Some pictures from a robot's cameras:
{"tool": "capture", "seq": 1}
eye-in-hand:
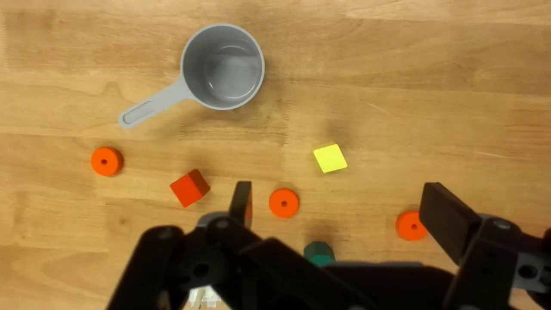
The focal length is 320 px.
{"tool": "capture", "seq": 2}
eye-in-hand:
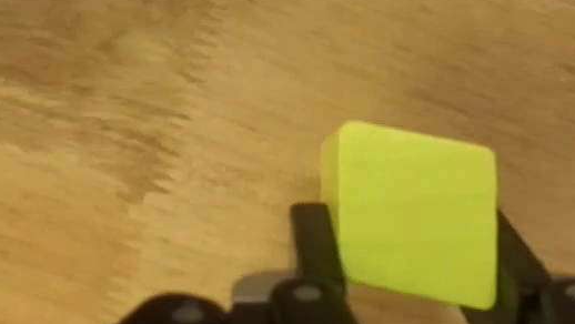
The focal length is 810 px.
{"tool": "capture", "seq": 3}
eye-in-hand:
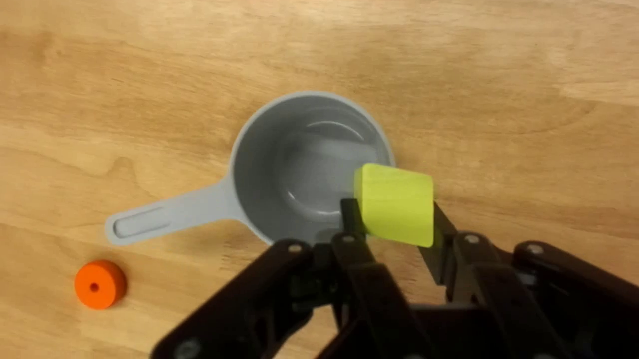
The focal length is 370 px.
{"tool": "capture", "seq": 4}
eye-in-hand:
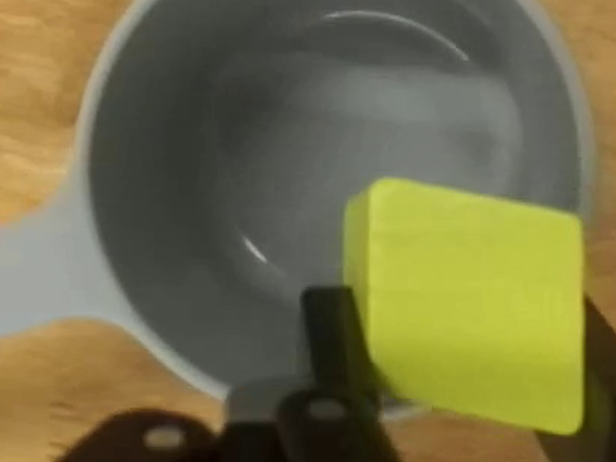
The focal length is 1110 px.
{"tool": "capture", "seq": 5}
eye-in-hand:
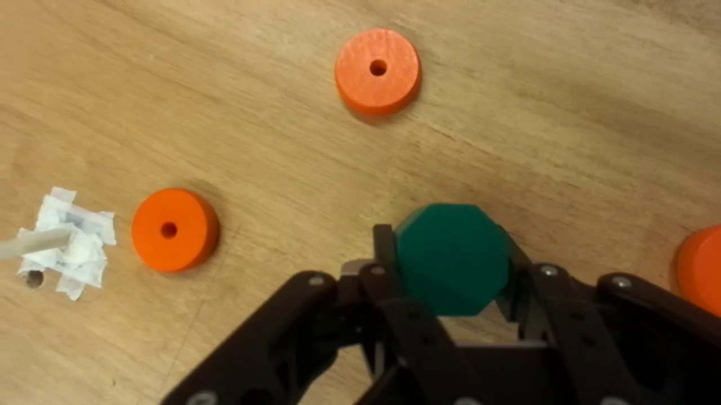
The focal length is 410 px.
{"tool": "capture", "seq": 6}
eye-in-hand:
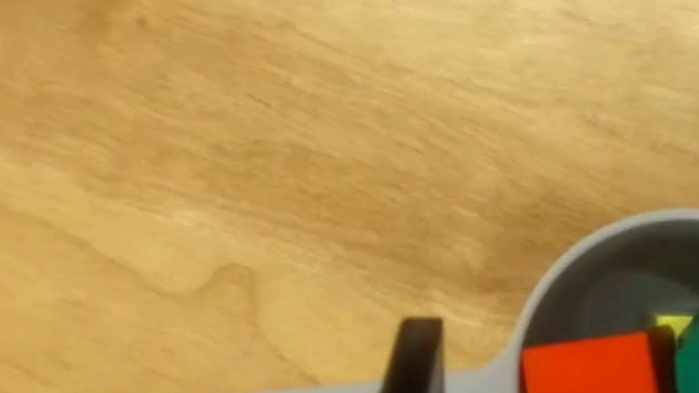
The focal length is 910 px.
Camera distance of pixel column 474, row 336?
From the lens, pixel column 474, row 336 is about 283 mm away.
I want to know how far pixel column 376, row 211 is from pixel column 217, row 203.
The segment joining pixel column 376, row 211 and pixel column 217, row 203 has a length of 56 mm.
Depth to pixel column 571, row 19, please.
Pixel column 571, row 19 is at a depth of 278 mm.
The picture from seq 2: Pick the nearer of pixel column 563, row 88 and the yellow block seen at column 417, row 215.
In the comparison between pixel column 563, row 88 and the yellow block seen at column 417, row 215, the closer to the camera is the yellow block seen at column 417, row 215.
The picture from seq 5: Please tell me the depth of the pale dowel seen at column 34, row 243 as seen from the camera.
From where the picture was taken, the pale dowel seen at column 34, row 243 is about 174 mm away.
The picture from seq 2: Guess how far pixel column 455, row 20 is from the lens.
Pixel column 455, row 20 has a depth from the camera of 201 mm.
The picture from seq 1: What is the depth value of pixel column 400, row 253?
The range from the camera to pixel column 400, row 253 is 398 mm.
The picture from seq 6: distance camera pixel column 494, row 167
Pixel column 494, row 167 appears at a camera distance of 284 mm.
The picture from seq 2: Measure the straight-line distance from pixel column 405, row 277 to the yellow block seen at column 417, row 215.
The 3D distance between pixel column 405, row 277 and the yellow block seen at column 417, row 215 comes to 11 mm.
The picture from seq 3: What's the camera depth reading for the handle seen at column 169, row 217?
The estimated depth of the handle seen at column 169, row 217 from the camera is 201 mm.
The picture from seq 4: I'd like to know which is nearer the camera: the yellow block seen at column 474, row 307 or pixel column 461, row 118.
Depth-wise, of the yellow block seen at column 474, row 307 and pixel column 461, row 118, the nearer is the yellow block seen at column 474, row 307.
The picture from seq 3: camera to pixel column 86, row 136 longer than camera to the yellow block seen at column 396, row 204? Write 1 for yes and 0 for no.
1
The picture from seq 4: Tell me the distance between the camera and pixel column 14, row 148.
Looking through the camera, pixel column 14, row 148 is about 251 mm away.
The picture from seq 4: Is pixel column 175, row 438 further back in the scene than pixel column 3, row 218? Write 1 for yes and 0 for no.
0
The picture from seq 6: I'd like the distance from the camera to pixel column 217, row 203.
The image puts pixel column 217, row 203 at a depth of 318 mm.
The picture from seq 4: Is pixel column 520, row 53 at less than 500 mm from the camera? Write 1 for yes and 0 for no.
1
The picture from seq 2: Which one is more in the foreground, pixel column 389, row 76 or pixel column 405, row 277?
Of pixel column 405, row 277 and pixel column 389, row 76, the one nearer the lens is pixel column 405, row 277.
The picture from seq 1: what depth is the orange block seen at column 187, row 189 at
The image puts the orange block seen at column 187, row 189 at a depth of 366 mm.
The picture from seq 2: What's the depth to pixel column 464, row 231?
The z-distance from the camera to pixel column 464, row 231 is 147 mm.
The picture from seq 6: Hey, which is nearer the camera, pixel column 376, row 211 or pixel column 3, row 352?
Out of pixel column 376, row 211 and pixel column 3, row 352, closest to the camera is pixel column 376, row 211.
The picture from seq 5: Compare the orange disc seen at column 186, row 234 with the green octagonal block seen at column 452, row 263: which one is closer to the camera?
For the orange disc seen at column 186, row 234 versus the green octagonal block seen at column 452, row 263, closer to the camera is the green octagonal block.
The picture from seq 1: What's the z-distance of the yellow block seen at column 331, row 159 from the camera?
The depth of the yellow block seen at column 331, row 159 is 350 mm.
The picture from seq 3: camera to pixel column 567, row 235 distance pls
The range from the camera to pixel column 567, row 235 is 221 mm.
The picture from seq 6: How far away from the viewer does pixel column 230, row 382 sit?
Measured from the camera, pixel column 230, row 382 is 312 mm away.
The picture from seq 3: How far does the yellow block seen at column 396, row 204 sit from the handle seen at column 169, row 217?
Going straight from the handle seen at column 169, row 217 to the yellow block seen at column 396, row 204 covers 124 mm.
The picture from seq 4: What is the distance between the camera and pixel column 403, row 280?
Pixel column 403, row 280 lies at roughly 158 mm from the camera.
